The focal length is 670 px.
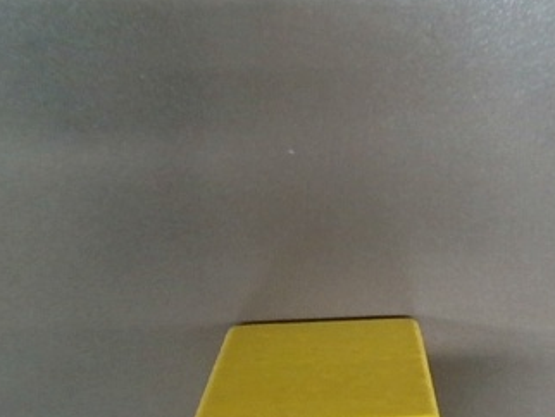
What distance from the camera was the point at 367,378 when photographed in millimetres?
143

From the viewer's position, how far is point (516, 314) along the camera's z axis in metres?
0.167

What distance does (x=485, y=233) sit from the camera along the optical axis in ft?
0.535

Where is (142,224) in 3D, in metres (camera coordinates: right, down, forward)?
(-0.033, 0.004, 0.175)

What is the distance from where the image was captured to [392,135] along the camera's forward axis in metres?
0.160

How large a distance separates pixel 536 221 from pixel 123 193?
0.340ft

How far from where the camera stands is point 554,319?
16.6 centimetres

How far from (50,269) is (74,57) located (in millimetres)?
55

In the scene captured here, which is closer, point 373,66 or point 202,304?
point 373,66

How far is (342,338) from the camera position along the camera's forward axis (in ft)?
0.537

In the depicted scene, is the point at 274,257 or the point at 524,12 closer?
the point at 524,12

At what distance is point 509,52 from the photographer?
15.1 centimetres

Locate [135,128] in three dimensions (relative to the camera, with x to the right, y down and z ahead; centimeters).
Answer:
(-3.3, -1.9, 16.9)

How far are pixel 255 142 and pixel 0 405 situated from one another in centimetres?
10.5

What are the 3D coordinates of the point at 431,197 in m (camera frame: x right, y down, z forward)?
(0.038, -0.003, 0.163)

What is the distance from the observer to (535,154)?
15.6 centimetres

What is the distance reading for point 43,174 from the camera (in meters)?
0.175

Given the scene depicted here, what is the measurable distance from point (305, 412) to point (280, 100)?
0.073 meters

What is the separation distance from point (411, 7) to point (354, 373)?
8.4 centimetres

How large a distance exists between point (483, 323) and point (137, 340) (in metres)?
0.092
